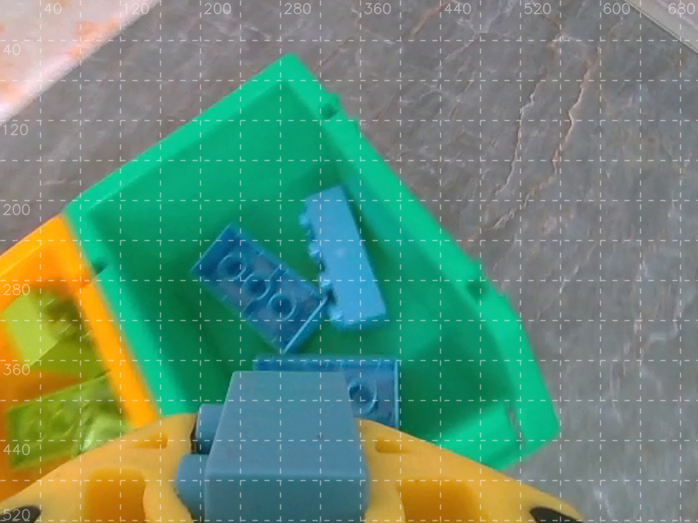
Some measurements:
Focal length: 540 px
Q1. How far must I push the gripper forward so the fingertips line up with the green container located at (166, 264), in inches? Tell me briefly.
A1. Around 7.3 in to go.

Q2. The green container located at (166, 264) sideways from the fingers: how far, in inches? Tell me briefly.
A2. Close to 2.4 in left.

